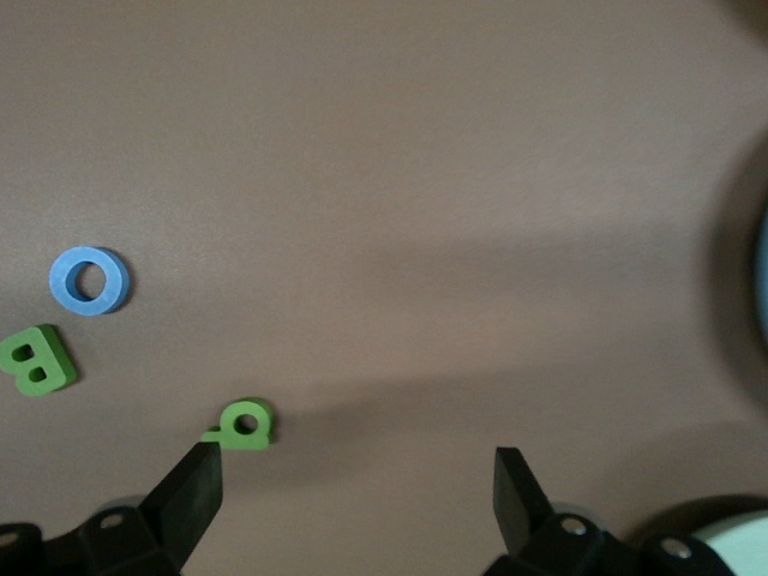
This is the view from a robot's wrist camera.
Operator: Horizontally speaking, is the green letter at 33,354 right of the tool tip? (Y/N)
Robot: N
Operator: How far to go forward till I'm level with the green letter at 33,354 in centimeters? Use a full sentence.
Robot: The along-axis distance from the fingertips to the green letter at 33,354 works out to 6.1 cm.
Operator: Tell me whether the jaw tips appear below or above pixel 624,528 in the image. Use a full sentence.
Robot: In the image, the jaw tips are above pixel 624,528.
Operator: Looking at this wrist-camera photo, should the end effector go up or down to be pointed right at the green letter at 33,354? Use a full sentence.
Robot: For the jaws to point directly at the green letter at 33,354, the camera frame direction is up.
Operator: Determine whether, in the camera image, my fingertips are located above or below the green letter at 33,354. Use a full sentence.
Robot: In the camera image, the fingertips are below the green letter at 33,354.
